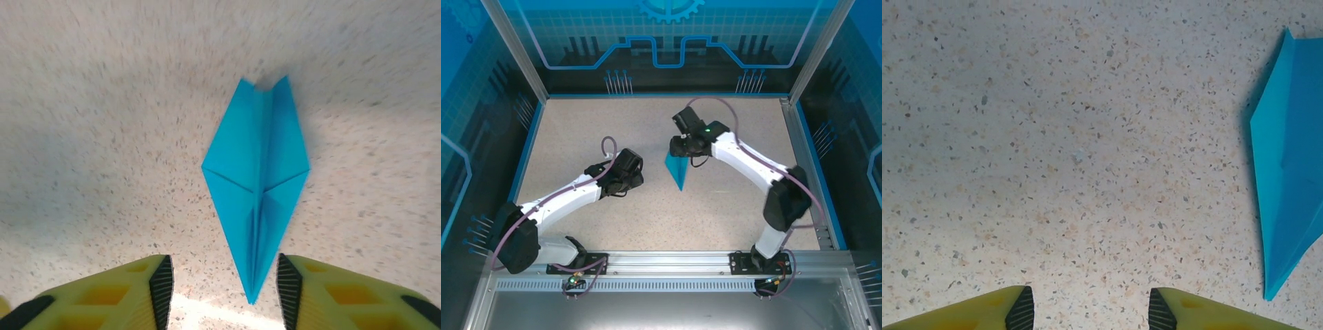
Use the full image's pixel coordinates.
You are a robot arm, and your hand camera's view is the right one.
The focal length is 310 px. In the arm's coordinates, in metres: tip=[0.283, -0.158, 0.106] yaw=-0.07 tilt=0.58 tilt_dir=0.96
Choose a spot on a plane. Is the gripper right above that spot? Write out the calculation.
Plane: at (1296, 157)
Spot straight below the gripper: (1041, 246)
Gap right in the picture: about 0.196 m
Gap up in the picture: about 0.060 m
Picture right, in the arm's axes = (cos(yaw), sin(yaw)) = (cos(-0.07), sin(-0.07)) = (0.998, -0.070)
Picture up, in the arm's axes = (-sin(yaw), cos(yaw)) = (0.070, 0.998)
Move = gap right * picture right + gap up * picture up = 0.196 * (0.998, -0.070) + 0.060 * (0.070, 0.998) = (0.200, 0.046) m
New position = tip + move = (0.283, -0.158) + (0.200, 0.046) = (0.483, -0.112) m
Distance to move = sqrt(0.200^2 + 0.046^2) = 0.205 m
Lined up (within 0.02 m)? 0.205 >= 0.02, so no
